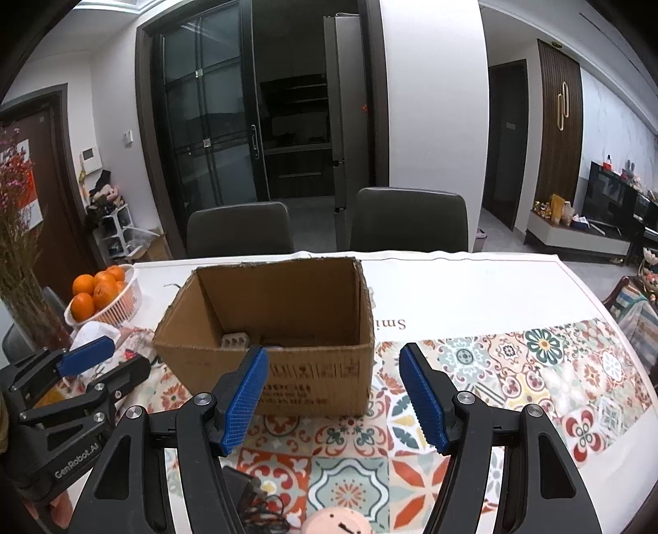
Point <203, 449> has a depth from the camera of 5 centimeters.
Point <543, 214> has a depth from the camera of 175 centimeters.
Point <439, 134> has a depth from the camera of 110 centimeters.
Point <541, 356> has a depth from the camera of 32 centimeters.
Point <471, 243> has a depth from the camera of 147 centimeters.
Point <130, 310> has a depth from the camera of 46 centimeters.
